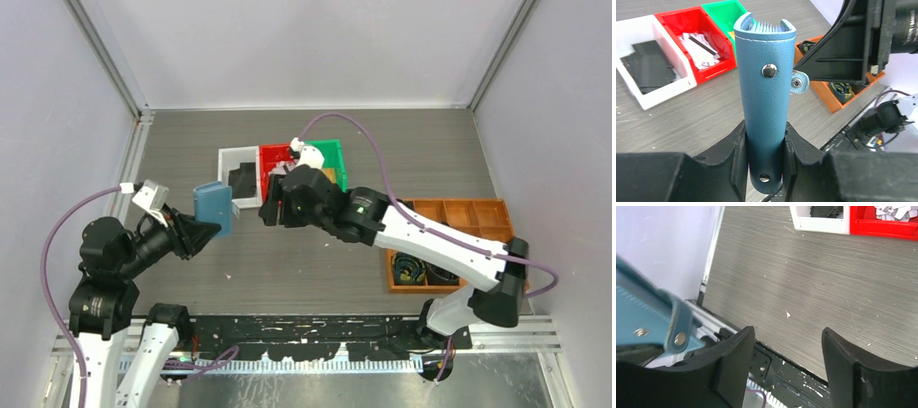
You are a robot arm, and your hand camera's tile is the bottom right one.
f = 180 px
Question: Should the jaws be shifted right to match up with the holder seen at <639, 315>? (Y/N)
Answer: N

